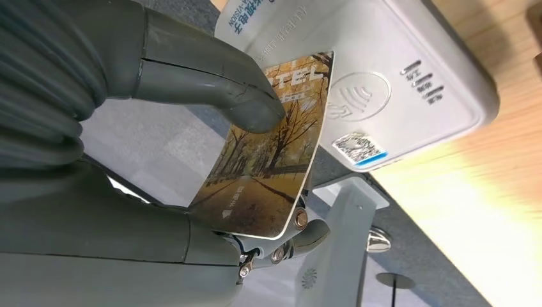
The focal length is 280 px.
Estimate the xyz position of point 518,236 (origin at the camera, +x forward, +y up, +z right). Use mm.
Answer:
(200, -58, 182)

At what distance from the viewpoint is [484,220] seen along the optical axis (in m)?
0.201

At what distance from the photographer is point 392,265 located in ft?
6.425

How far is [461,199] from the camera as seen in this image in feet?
0.633

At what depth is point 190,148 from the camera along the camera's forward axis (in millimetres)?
1693

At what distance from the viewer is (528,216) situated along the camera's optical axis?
0.184m

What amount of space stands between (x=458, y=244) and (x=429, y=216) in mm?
44

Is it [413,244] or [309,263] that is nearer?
[309,263]

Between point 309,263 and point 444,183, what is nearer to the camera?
point 444,183

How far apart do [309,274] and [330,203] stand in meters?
0.459

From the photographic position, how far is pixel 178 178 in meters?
2.049

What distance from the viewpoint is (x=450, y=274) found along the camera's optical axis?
1.775m

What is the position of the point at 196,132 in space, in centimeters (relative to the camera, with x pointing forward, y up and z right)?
(154.6, 13.9, -41.5)

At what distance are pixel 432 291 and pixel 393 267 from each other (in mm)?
399

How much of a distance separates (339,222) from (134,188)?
1.920 m

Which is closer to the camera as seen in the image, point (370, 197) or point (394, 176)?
point (394, 176)

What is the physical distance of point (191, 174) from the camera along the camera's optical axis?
6.345ft
